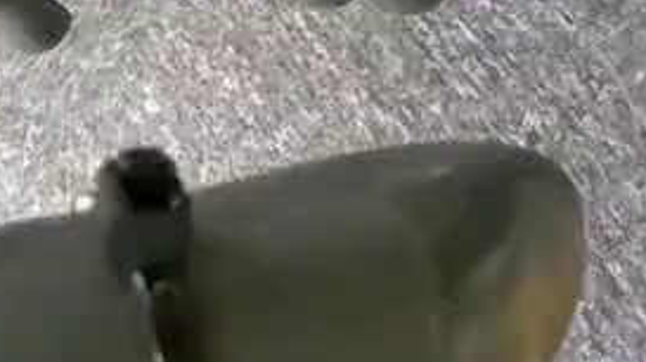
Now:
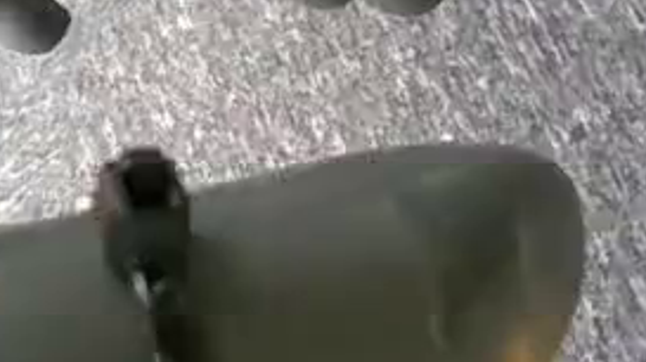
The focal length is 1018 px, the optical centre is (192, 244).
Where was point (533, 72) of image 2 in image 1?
[480, 88]
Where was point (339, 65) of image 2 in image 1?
[301, 117]
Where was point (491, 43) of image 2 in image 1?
[436, 70]
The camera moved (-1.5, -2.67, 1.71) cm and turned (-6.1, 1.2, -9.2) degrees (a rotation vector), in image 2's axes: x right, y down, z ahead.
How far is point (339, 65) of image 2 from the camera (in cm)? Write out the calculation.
In image 1: (301, 117)
Lens distortion: small
With the camera's turn undone = (301, 117) rotated by (6.1, -1.2, 9.2) degrees = (309, 24)
Shift in y = 24 - 65 = -41 px
Pixels from centre = 24 - 244 = -220 px
Depth = (focal length · move down - pixels from centre · move ahead) / shift = (1018 · (-2.67) - (-220) · 1.71) / (-41) = (-2718.06 - (-376.2)) / (-41) = -2341.86 / (-41) = 57.1 cm
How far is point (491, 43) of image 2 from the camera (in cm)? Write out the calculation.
In image 1: (436, 70)
Lens distortion: small
With the camera's turn undone = (436, 70) rotated by (6.1, -1.2, 9.2) degrees = (453, -2)
Shift in y = -2 - 43 = -45 px
Pixels from centre = -2 - 244 = -246 px
Depth = (focal length · move down - pixels from centre · move ahead) / shift = (1018 · (-2.67) - (-246) · 1.71) / (-45) = (-2718.06 - (-420.66)) / (-45) = -2297.4 / (-45) = 51.1 cm
